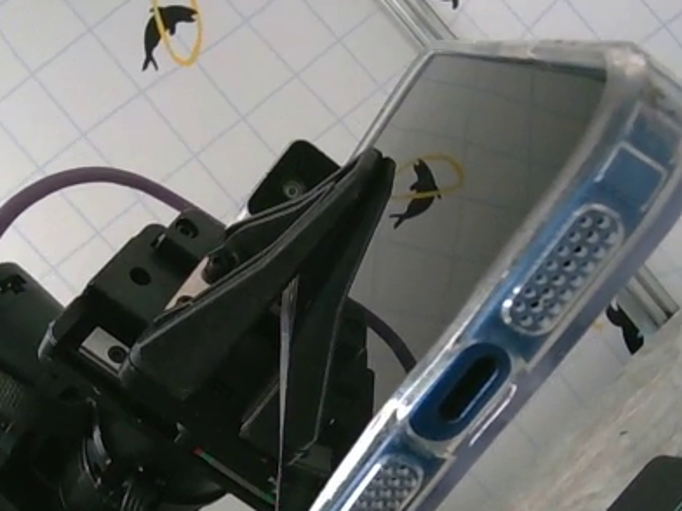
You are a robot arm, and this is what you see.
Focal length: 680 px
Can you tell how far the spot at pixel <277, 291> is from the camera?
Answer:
Around 0.171 meters.
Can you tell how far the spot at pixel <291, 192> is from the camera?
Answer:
Around 0.255 meters.
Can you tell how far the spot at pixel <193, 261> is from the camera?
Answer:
Around 0.216 meters.
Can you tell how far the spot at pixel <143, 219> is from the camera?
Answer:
Around 0.794 meters.
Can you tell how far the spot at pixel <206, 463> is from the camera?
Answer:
Around 0.195 meters.
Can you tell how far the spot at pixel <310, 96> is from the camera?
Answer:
Around 0.853 meters.
